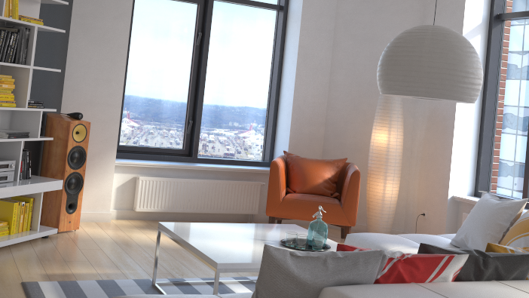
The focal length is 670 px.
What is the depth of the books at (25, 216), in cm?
561.0
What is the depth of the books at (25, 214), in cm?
564.0
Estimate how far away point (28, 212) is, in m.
5.66
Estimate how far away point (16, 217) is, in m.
5.52
